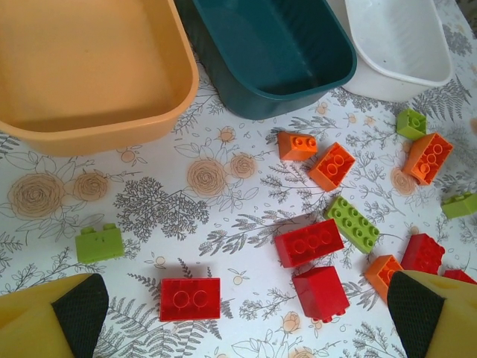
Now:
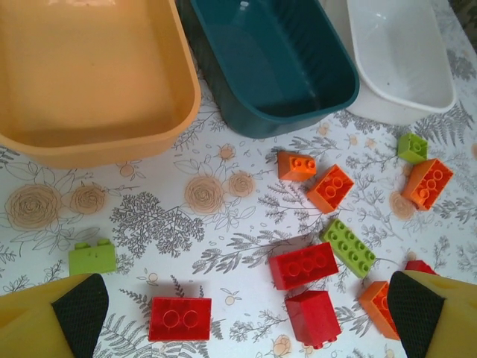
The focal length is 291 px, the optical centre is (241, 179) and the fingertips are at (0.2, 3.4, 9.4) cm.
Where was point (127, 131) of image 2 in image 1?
[125, 117]
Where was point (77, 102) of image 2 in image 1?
[73, 89]
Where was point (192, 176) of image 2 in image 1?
[194, 159]
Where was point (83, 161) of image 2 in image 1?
[82, 147]
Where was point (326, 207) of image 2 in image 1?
[328, 185]
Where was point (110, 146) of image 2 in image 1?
[110, 129]
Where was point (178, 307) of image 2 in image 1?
[187, 287]
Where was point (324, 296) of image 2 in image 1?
[331, 271]
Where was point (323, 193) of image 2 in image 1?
[325, 171]
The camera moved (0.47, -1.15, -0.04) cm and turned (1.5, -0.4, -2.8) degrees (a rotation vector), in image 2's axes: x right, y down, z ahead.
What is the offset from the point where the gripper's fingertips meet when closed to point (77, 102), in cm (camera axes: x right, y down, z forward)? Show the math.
Match in image 1: (73, 89)
Lens distortion: small, but the parallax is too slight for a reliable depth
Depth by eye ≈ 28.0 cm
Right of the camera ≈ -15.9 cm
Down from the camera ≈ -7.5 cm
Offset = (right, down, depth) - fingertips = (-15.9, -7.5, 28.0) - (0.2, 3.4, 9.4) = (-16.1, -10.9, 18.6) cm
Between the fingers? no
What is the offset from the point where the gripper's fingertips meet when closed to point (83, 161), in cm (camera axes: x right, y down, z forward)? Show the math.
Match in image 1: (82, 147)
Lens distortion: small
Without the rotation = (82, 147) rotated by (-1.5, 0.4, 2.8) degrees = (87, 147)
Disparity in y = 147 - 161 = -14 px
Pixels from centre = 147 - 179 = -32 px
Depth = (focal length · move down - pixels from centre · move ahead) / disparity = (291 · (-1.15) - (-32) · (-0.04)) / (-14) = (-334.65 - 1.28) / (-14) = -335.93 / (-14) = 24.0 cm
Right of the camera = (x - centre x) · depth / focal length = (83 - 241) · 24.0 / 291 = -13.0 cm
Down from the camera = (y - centre y) · depth / focal length = (161 - 179) · 24.0 / 291 = -1.5 cm
Offset = (right, down, depth) - fingertips = (-13.0, -1.5, 24.0) - (0.2, 3.4, 9.4) = (-13.2, -4.9, 14.6) cm
Between the fingers? no
